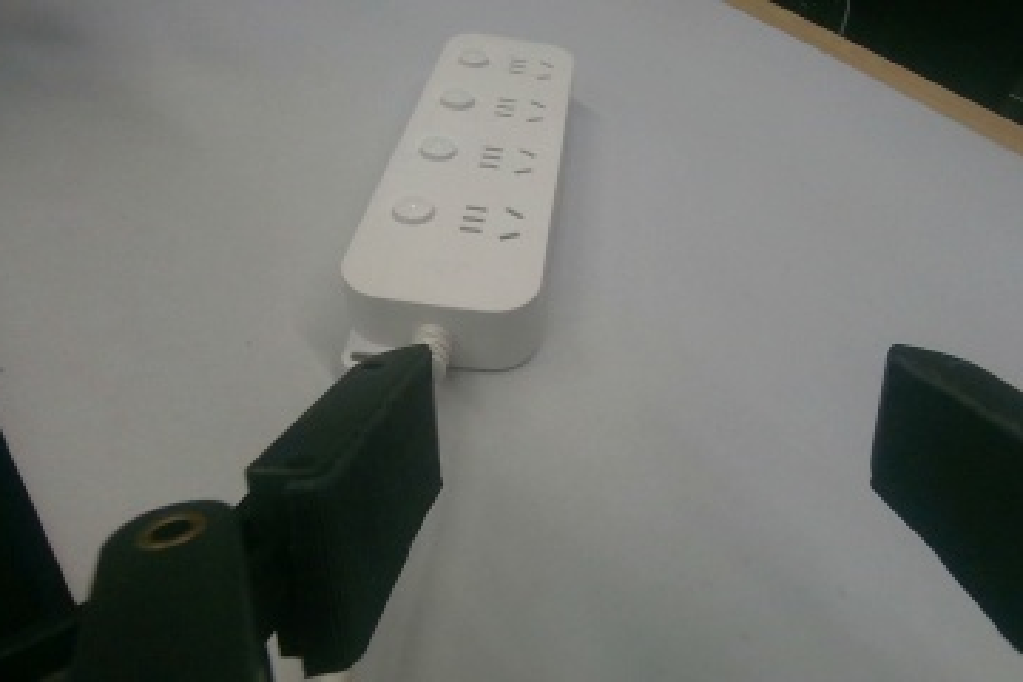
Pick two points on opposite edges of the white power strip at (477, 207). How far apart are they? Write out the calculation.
True size ~ 6.5 cm
Edges: (376, 195), (548, 217)
Size in pixels = sqrt((548 - 376)**2 + (217 - 195)**2) = 173 px
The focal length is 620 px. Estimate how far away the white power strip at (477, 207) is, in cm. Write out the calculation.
Depth = focal length * true size / size in pixels = 620 * 6.5 / 173 = 23.3 cm
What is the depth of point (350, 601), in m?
0.068
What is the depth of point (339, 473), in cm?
6.6
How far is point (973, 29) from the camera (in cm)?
168.9
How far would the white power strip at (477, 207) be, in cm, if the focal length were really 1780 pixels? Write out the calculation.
Depth = focal length * true size / size in pixels = 1780 * 6.5 / 173 = 66.9 cm
